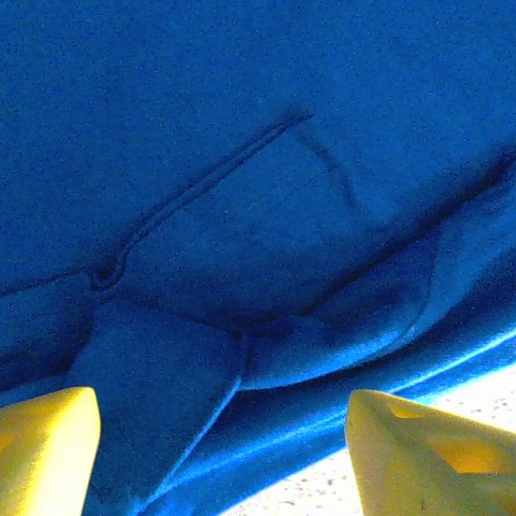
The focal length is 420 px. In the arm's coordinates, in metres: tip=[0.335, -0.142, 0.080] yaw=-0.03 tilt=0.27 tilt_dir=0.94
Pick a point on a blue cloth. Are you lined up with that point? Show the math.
Blue cloth: at (221, 214)
Where the gripper would land: (197, 314)
Gap right in the picture ≈ 0.009 m
Gap up in the picture ≈ 0.034 m
Picture right, in the arm's axes = (cos(yaw), sin(yaw)) = (cos(-0.03), sin(-0.03)) = (1.000, -0.030)
Picture up, in the arm's axes = (-sin(yaw), cos(yaw)) = (0.030, 1.000)
Move = gap right * picture right + gap up * picture up = 0.009 * (1.000, -0.030) + 0.034 * (0.030, 1.000) = (0.010, 0.034) m
Goal = tip + move = (0.335, -0.142) + (0.010, 0.034) = (0.345, -0.108) m
Length of the move = sqrt(0.010^2 + 0.034^2) = 0.035 m
Lined up (within 0.02 m)? 0.035 >= 0.02, so no
